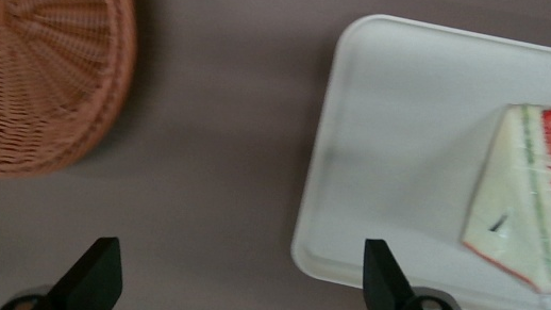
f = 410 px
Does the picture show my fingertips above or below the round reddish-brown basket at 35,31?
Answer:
below
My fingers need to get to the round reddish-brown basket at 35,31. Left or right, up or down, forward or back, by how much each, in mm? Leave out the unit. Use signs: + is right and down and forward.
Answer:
[-204, -88, 225]
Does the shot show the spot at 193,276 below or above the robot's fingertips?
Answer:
below
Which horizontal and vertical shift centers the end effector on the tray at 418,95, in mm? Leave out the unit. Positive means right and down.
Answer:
[137, -33]
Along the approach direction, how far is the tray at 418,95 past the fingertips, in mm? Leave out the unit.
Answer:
203
